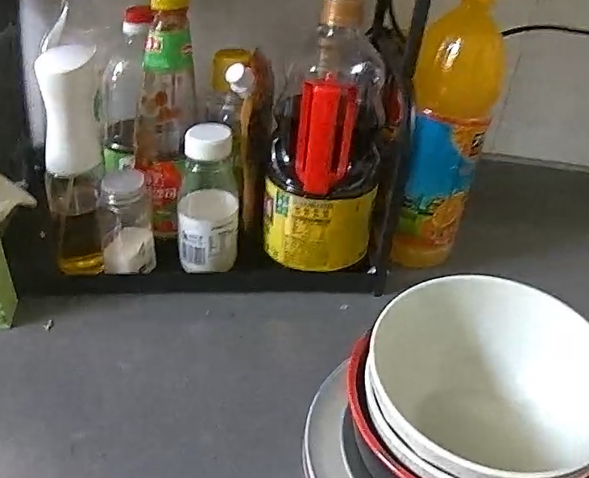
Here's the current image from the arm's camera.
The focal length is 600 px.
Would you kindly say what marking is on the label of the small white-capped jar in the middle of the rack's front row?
A barcode with printed text

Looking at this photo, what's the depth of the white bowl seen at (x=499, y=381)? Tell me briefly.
In camera coordinates, the white bowl seen at (x=499, y=381) has a depth of 15.3 inches.

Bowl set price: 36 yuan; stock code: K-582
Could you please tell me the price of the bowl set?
36 yuan

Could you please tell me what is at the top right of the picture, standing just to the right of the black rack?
It is a bottle of orange-coloured drink.

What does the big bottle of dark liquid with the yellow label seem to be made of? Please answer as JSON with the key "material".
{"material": "clear plastic"}

